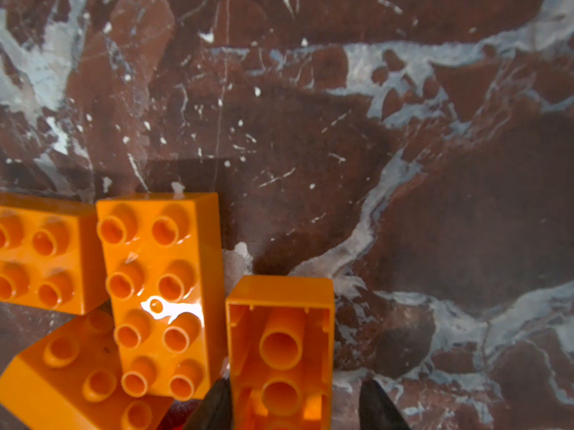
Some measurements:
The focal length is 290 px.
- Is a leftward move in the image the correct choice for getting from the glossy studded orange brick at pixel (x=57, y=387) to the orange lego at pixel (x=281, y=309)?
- no
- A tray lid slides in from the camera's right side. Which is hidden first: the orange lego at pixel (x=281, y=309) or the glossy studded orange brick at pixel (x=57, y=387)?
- the orange lego
